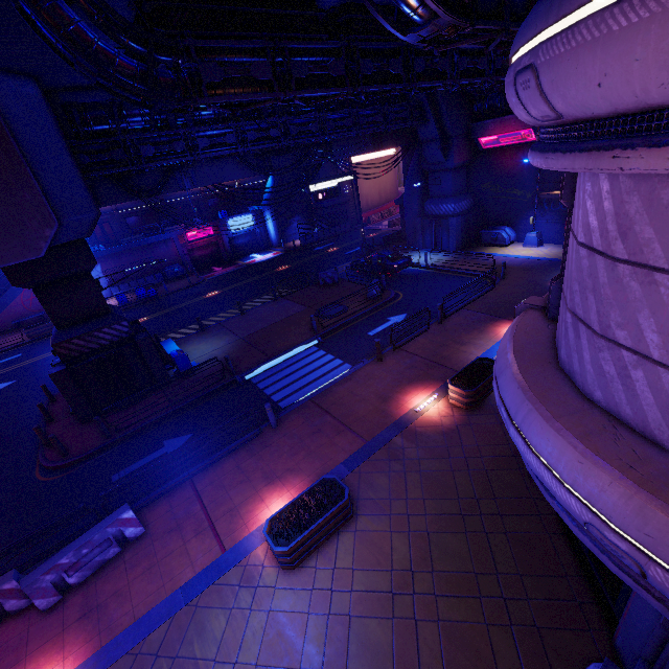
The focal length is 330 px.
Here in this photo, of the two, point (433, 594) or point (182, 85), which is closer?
point (433, 594)

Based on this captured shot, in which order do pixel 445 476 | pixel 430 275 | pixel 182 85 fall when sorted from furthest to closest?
pixel 430 275
pixel 445 476
pixel 182 85

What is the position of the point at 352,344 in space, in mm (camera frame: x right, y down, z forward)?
(947, 514, 17312)

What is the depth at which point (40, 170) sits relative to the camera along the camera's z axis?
11.6m

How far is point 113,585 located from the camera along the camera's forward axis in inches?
329

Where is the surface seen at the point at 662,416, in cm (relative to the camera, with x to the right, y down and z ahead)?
(369, 92, 377)

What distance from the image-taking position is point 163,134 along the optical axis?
1448 cm

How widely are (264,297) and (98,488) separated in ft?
56.7

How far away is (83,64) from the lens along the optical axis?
675cm

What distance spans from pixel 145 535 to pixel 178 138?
1561 centimetres

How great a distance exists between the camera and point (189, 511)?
9.88 meters

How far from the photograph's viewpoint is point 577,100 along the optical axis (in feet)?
9.77

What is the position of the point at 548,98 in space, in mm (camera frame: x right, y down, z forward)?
(2092, -2307, 3273)

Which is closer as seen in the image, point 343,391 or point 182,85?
point 182,85

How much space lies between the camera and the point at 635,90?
2.50m

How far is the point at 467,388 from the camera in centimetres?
1135

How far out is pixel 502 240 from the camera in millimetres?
25797

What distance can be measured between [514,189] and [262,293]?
2102 cm

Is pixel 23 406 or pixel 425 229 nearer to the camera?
pixel 23 406

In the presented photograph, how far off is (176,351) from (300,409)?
818 centimetres

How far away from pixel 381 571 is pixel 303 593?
1785mm

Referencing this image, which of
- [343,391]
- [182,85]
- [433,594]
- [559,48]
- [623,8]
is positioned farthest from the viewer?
[343,391]

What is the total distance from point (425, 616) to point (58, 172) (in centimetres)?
1743
